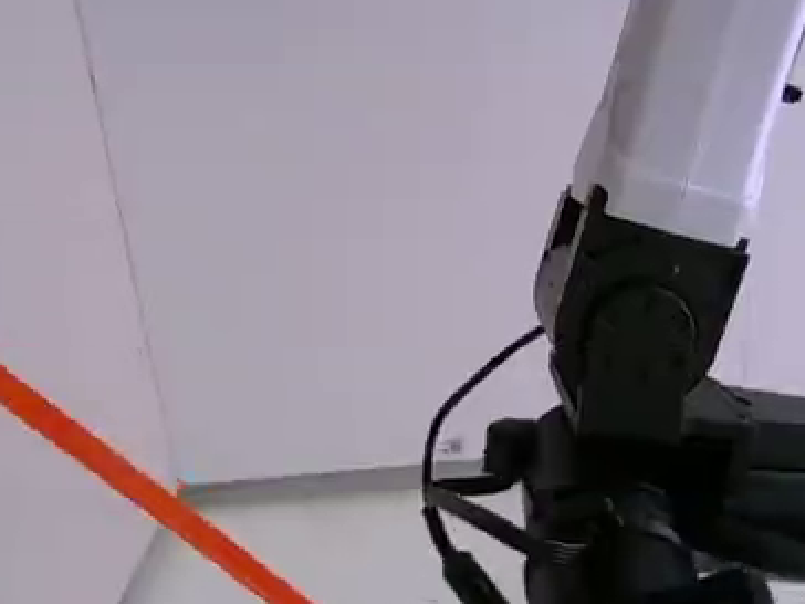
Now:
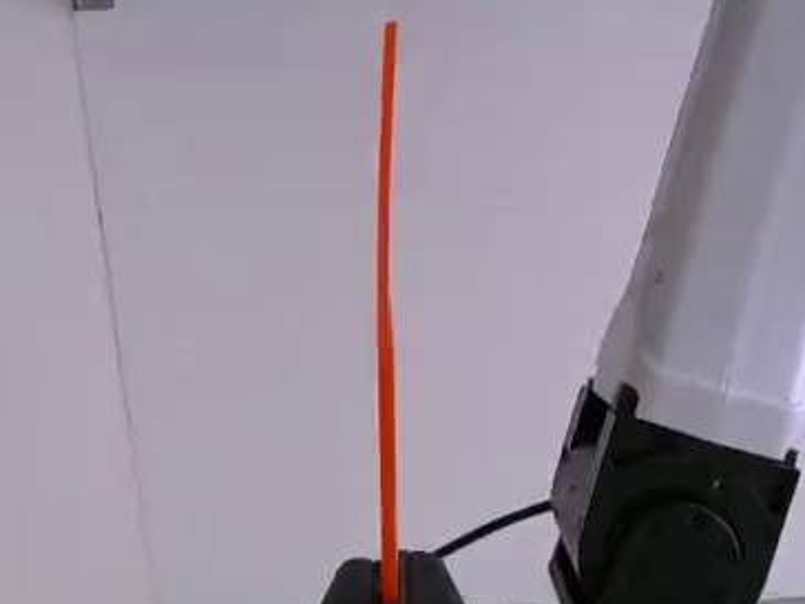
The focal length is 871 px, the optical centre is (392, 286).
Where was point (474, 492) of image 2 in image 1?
[473, 347]
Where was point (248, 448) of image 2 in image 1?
[253, 311]
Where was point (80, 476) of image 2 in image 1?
[93, 340]
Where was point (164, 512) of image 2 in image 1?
[176, 376]
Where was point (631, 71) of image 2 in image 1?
out of view
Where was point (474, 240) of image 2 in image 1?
[468, 98]
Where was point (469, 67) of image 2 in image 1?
out of view
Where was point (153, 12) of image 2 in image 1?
out of view
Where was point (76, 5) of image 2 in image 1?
out of view
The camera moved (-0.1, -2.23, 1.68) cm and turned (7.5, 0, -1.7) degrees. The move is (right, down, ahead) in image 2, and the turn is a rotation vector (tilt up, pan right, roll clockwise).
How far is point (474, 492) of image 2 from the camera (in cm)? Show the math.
Match in image 1: (473, 347)
Lens distortion: small
Corrected for the turn = (473, 347) rotated by (-7.5, 0, 1.7) degrees = (471, 466)
Parallax in y = 466 − 492 = -26 px
Pixels from centre = 466 − 286 = 180 px
Depth = (focal length × move down − pixels from centre × move ahead) ÷ parallax = (871 × (-2.23) − 180 × 1.68) ÷ (-26) = (-1942.33 − 302.4) ÷ (-26) = -2244.73 ÷ (-26) = 86.3 cm
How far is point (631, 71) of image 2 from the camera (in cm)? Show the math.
Match in image 1: out of view, so can't triangulate
Depth by eye ≈ 78.0 cm
